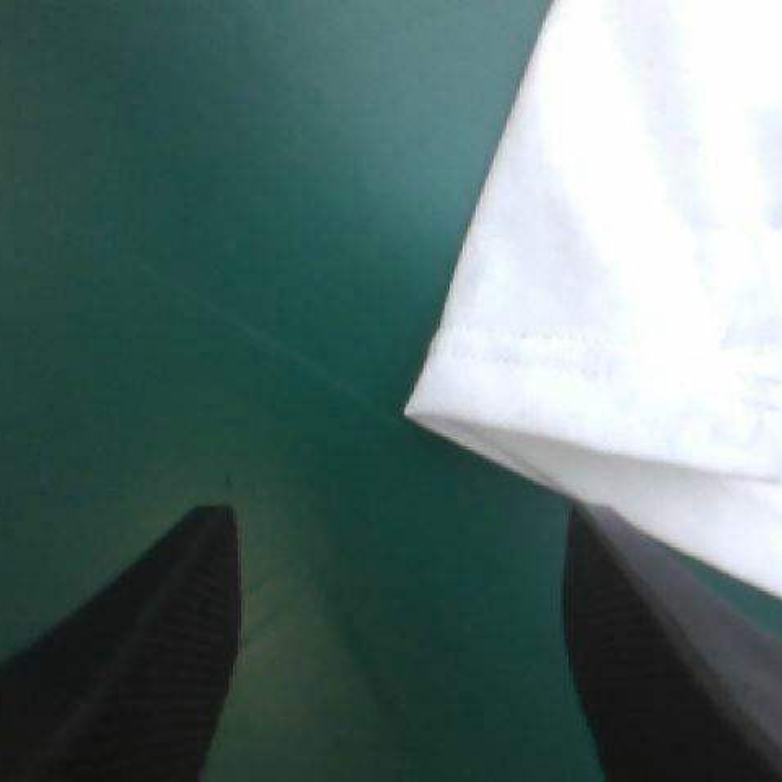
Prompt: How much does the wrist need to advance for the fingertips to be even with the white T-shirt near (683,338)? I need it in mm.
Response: 67 millimetres

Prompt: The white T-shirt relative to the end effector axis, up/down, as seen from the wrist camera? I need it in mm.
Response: 11 millimetres up

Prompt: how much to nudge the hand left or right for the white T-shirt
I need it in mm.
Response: 62 millimetres to the right

